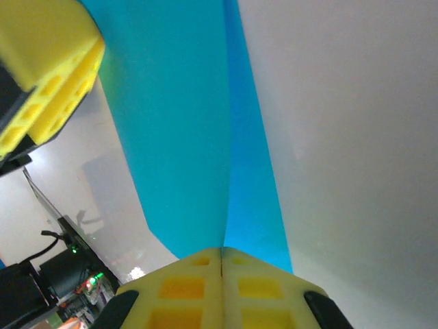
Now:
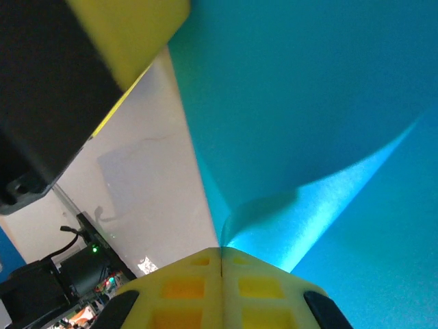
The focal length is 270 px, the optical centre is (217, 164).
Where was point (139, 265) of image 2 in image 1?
[119, 266]
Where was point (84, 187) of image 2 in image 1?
[67, 193]
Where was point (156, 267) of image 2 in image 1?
[134, 265]
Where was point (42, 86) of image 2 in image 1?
out of view
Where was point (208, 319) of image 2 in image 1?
on the gripper
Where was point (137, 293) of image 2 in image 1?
on the gripper
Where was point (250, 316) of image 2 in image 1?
on the gripper
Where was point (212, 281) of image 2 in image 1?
on the gripper
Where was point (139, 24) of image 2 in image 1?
out of view
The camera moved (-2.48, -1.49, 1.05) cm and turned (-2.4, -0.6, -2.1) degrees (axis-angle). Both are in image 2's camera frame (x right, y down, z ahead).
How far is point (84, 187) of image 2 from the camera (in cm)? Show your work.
Same point in image 1: (67, 193)
Lens distortion: small
Corrected for the turn = (67, 193) rotated by (2.4, 0.6, 2.1) degrees = (70, 176)
Parallax in x = 70 - 84 = -14 px
Pixels from centre = 70 - 217 = -147 px
Depth = (focal length * move right - pixels from centre * move ahead) / parallax = (270 * (-2.48) - (-147) * 1.05) / (-14) = (-669.6 - (-154.35)) / (-14) = -515.25 / (-14) = 36.8 cm
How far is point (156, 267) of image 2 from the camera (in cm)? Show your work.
Same point in image 1: (134, 265)
Lens distortion: small
Corrected for the turn = (134, 265) rotated by (2.4, 0.6, 2.1) degrees = (135, 249)
Parallax in x = 135 - 156 = -21 px
Pixels from centre = 135 - 217 = -82 px
Depth = (focal length * move right - pixels from centre * move ahead) / parallax = (270 * (-2.48) - (-82) * 1.05) / (-21) = (-669.6 - (-86.1)) / (-21) = -583.5 / (-21) = 27.8 cm
